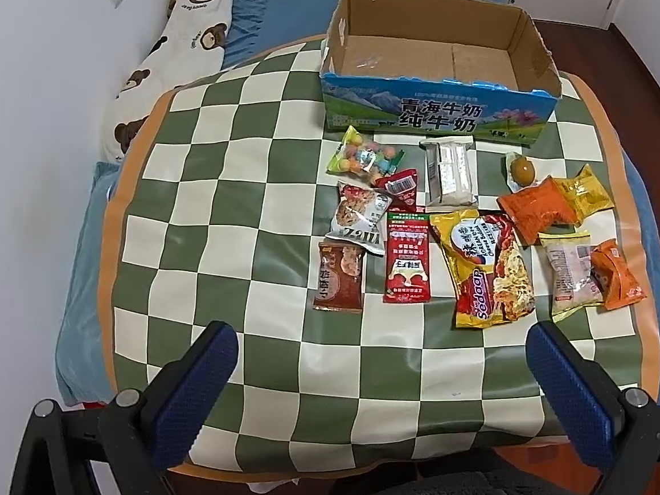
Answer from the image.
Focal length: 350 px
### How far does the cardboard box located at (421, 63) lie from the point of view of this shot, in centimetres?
About 53.5 centimetres

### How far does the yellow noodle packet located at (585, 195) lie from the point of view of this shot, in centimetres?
About 45.2 centimetres

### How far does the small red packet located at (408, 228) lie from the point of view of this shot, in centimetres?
About 44.4 centimetres

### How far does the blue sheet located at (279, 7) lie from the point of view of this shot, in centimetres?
About 123.3 centimetres

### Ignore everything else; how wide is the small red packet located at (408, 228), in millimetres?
About 53 millimetres

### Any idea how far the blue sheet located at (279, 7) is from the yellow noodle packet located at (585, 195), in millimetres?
About 1374 millimetres

